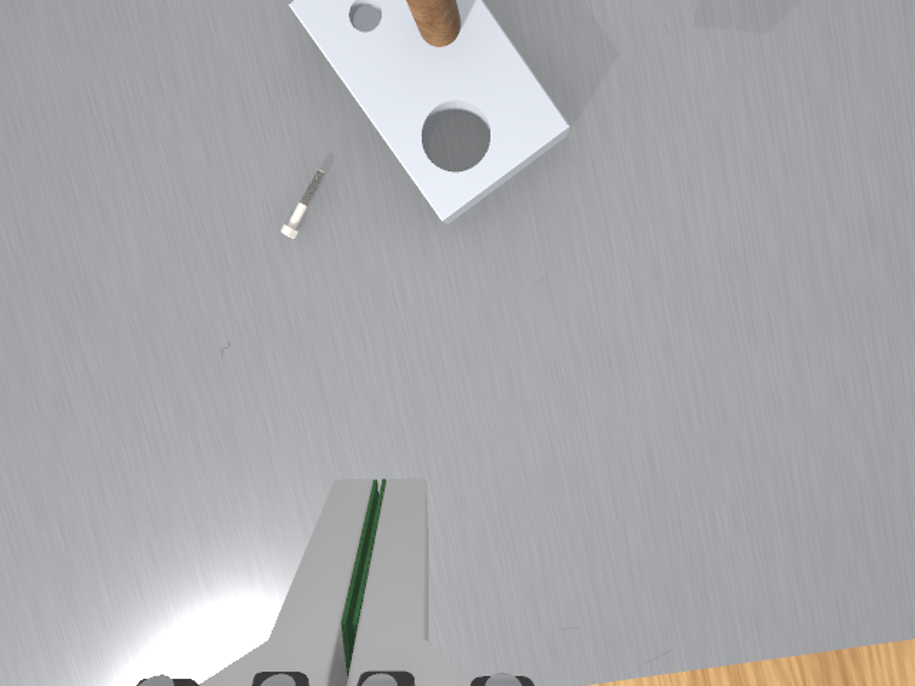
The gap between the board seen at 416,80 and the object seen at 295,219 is 0.02 m.
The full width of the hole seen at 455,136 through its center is 0.02 m.
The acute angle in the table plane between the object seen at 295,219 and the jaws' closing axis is 58°.
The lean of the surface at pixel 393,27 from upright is 90°.
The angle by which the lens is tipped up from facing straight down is 9°.
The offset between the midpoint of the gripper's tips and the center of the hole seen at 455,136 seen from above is 0.09 m.
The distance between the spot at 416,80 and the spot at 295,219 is 0.06 m.
